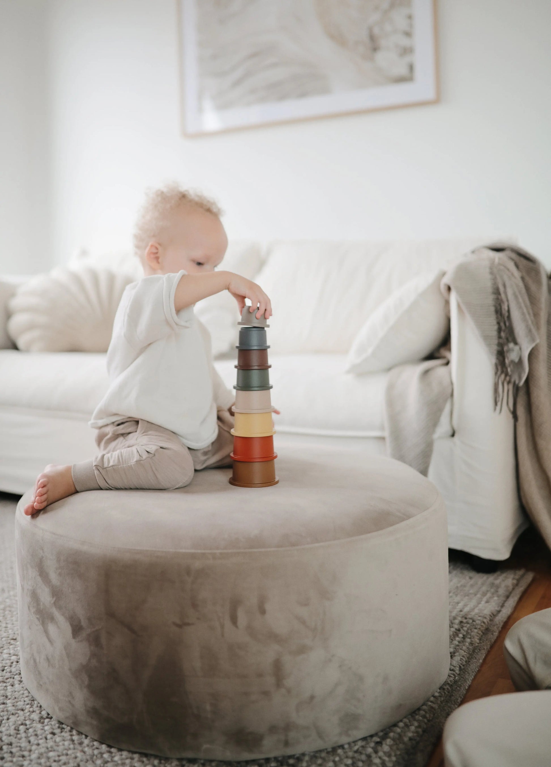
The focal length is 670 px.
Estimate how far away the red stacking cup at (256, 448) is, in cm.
113.7
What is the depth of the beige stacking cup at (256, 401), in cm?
114.1
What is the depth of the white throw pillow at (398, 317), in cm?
179.8
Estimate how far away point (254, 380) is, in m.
1.14
